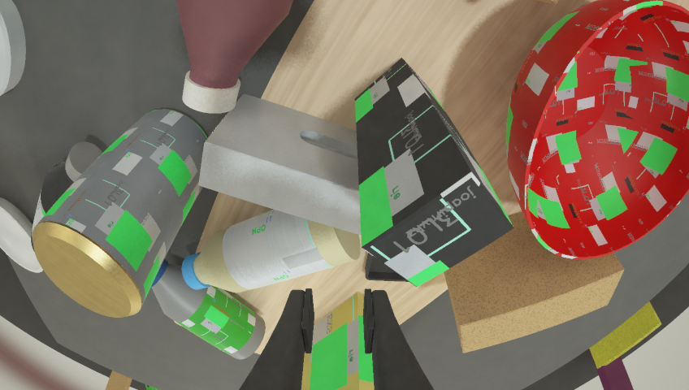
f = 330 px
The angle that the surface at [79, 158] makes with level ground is 90°.
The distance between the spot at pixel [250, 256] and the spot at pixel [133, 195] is 9.4 cm.
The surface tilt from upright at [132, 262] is 0°.
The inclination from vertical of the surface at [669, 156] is 14°.
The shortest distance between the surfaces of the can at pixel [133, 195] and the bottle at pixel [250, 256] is 3.4 cm.
